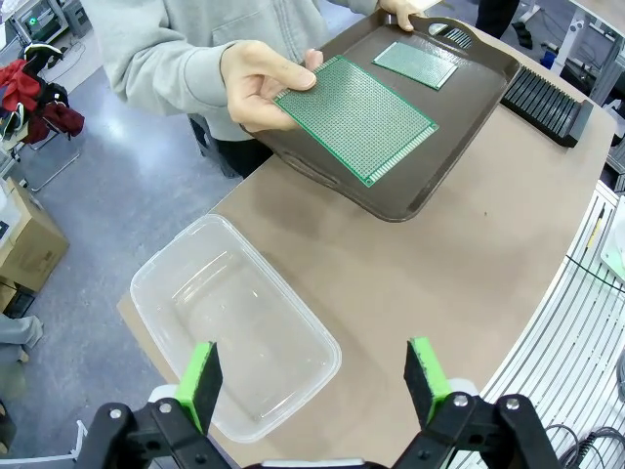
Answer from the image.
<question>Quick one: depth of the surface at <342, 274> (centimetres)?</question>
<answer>60.0 centimetres.</answer>
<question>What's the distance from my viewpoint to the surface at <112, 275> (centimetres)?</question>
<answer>161.0 centimetres.</answer>
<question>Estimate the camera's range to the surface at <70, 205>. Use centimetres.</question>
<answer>183.8 centimetres.</answer>
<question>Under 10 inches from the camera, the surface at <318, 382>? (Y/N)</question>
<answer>N.</answer>
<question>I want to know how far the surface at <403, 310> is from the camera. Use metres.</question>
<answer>0.565 metres.</answer>
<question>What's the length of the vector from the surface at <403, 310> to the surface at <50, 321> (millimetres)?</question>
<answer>1909 millimetres.</answer>
